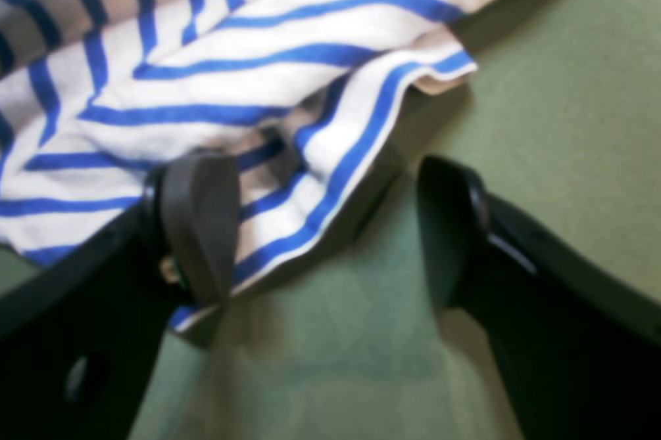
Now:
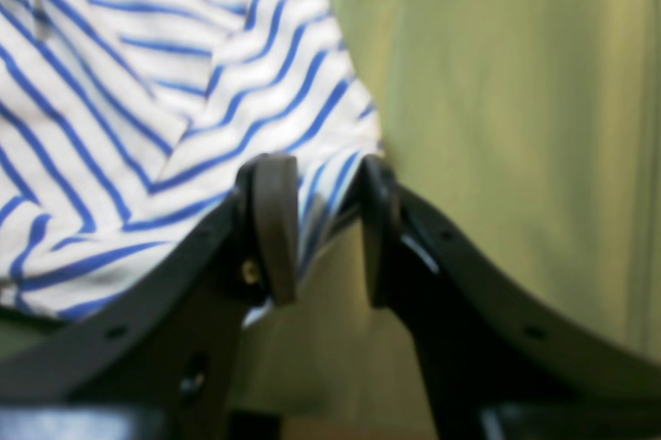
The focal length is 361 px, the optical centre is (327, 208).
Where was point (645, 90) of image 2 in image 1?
out of view
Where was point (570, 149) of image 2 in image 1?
out of view
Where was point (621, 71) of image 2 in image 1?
out of view
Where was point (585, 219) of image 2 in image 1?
out of view
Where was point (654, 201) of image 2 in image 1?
out of view
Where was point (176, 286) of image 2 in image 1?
on the gripper
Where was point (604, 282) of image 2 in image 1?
out of view
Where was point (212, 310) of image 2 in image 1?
on the gripper
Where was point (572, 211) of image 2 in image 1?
out of view
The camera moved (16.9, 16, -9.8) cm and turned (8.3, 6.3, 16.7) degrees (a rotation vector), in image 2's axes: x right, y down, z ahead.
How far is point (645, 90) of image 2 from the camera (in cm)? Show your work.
Same point in image 1: out of view, so can't triangulate
Depth by eye ~ 16.7 cm
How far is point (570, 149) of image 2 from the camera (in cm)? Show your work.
Same point in image 1: out of view, so can't triangulate
Depth by eye ~ 16.9 cm
